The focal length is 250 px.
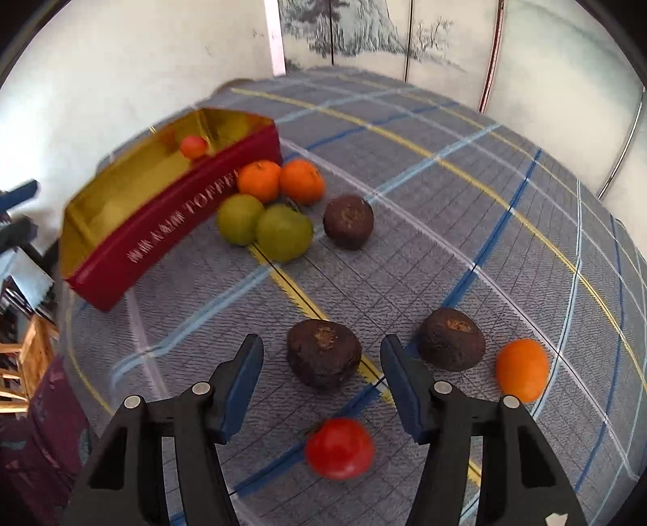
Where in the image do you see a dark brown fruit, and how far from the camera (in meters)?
(324, 354), 0.107 meters

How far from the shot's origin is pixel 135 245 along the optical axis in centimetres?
15.1

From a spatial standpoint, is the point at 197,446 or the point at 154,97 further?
the point at 154,97

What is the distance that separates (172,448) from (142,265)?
0.141 m

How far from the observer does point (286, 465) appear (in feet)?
0.330

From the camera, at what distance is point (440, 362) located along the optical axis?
0.371 feet

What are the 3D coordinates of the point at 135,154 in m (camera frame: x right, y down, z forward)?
(-0.244, -0.156, 0.227)

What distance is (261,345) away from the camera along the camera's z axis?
108 millimetres

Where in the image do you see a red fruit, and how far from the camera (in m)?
(339, 448), 0.086 m

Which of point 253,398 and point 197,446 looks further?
point 253,398

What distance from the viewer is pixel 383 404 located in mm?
118

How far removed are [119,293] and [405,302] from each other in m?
0.221

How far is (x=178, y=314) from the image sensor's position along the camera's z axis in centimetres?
15.0

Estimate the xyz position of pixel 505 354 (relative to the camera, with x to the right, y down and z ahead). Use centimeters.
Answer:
(10.7, 4.7, 11.1)

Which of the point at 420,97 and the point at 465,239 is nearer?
the point at 465,239

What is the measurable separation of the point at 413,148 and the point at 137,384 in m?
0.346

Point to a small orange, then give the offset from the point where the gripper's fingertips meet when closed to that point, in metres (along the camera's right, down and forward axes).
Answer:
(522, 368), offset (0.108, 0.015, -0.033)

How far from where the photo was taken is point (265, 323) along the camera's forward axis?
0.146 m

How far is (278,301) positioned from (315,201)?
0.284 ft

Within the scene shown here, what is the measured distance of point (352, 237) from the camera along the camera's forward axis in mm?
161
